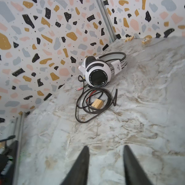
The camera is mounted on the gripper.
The Euclidean distance from the gripper fingertips to the white headset at pixel column 98, row 72 is 289 mm.
The small wooden block at pixel column 97, row 103 is located 251 mm from the end effector's fingertips.
